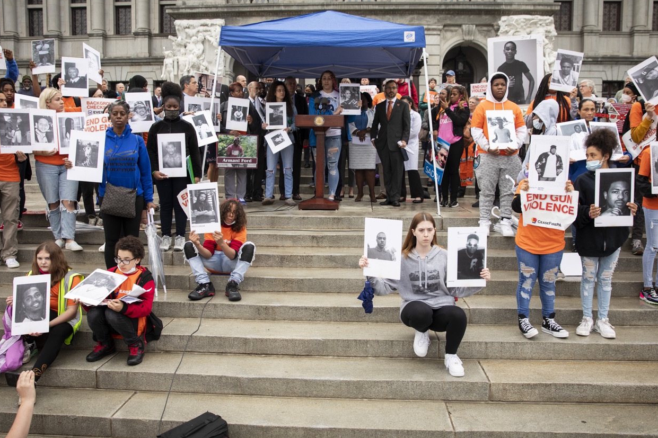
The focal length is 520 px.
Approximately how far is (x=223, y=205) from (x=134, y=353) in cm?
191

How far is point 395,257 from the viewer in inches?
183

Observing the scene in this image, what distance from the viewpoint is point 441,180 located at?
31.2 feet

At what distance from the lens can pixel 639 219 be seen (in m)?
7.16

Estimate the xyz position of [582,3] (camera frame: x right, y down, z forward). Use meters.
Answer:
(13.59, -11.55, 27.58)

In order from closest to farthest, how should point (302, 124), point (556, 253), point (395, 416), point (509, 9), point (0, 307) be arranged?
point (395, 416)
point (556, 253)
point (0, 307)
point (302, 124)
point (509, 9)

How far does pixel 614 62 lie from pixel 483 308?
26.9m

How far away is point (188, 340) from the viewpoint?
529cm

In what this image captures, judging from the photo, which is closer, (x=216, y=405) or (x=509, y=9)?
(x=216, y=405)

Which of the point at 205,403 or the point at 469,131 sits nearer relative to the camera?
the point at 205,403

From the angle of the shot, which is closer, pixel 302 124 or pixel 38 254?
pixel 38 254

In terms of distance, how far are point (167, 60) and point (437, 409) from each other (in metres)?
21.5

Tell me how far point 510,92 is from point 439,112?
142 centimetres

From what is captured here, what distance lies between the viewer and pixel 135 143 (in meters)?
6.37

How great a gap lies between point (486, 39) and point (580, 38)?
9.06 meters

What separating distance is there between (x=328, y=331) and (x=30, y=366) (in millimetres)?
2899

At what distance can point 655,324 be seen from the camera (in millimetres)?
5663

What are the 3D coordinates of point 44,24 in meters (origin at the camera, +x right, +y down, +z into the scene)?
(-16.91, -11.62, 30.80)

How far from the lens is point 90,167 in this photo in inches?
249

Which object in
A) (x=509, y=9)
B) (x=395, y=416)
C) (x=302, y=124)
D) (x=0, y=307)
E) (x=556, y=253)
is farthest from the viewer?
(x=509, y=9)

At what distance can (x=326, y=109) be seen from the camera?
31.2 ft

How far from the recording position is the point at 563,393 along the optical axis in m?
4.60

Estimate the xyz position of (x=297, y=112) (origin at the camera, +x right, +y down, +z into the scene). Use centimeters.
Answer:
(-62, -214, 1031)
